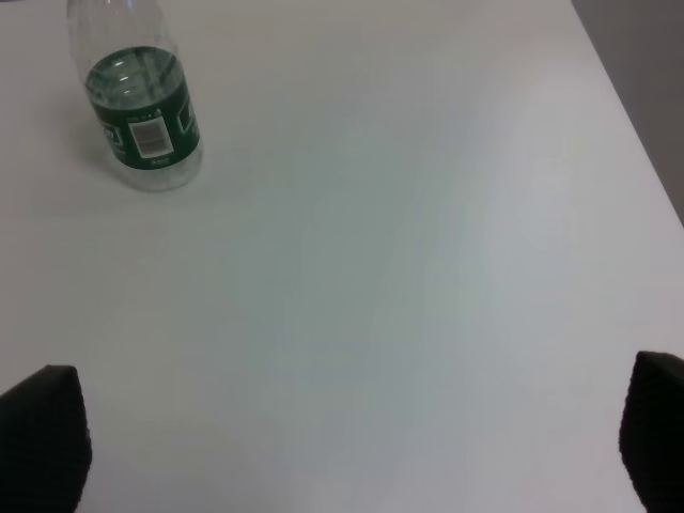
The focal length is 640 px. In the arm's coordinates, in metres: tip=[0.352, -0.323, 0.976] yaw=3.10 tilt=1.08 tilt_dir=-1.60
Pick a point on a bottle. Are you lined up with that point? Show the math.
Bottle: pixel (124, 53)
Spot straight below the gripper: below the image
Offset right in the image ≈ -0.130 m
Offset up in the image ≈ 0.278 m
Image right, in the arm's axes = (cos(yaw), sin(yaw)) = (cos(3.10), sin(3.10)) = (-0.999, 0.042)
Image up, in the arm's axes = (-sin(yaw), cos(yaw)) = (-0.042, -0.999)
Move = offset right × image right + offset up × image up = -0.130 × (-0.999, 0.042) + 0.278 × (-0.042, -0.999) = (0.118, -0.283) m
Goal = tip + move = (0.352, -0.323) + (0.118, -0.283) = (0.470, -0.606) m
Length of the move = √(0.118² + (-0.283)²) = 0.307 m
Lined up (within 0.02 m)? 0.307 ≥ 0.02, so no
